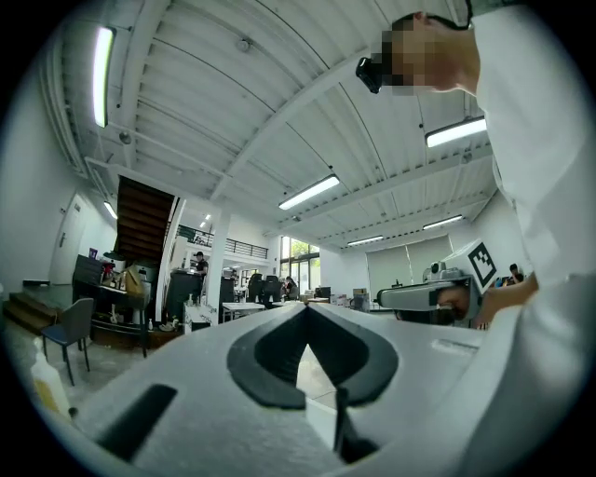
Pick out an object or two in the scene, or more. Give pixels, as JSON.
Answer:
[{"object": "yellow bottle", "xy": [44, 383]}]

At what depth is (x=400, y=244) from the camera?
4943 mm

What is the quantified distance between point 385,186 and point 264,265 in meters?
5.49

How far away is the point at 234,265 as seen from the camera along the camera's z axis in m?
6.02

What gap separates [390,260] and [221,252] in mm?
5991

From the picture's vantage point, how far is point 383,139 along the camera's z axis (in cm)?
150.0

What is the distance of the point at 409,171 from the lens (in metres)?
1.94

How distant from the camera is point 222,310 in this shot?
245.0 centimetres

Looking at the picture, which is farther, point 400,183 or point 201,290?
point 201,290

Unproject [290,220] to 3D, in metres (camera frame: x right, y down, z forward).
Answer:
(-0.267, -0.439, 3.726)

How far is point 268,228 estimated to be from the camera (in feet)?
12.22

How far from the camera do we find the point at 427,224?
3125mm

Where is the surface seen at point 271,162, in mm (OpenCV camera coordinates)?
(-441, -1146, 1999)

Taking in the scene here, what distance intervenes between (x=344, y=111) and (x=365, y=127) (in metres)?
0.35

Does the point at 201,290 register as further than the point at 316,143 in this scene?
Yes

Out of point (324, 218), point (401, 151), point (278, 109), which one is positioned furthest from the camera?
point (324, 218)

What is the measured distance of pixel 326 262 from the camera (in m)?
6.37

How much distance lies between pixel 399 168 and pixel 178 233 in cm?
910.0
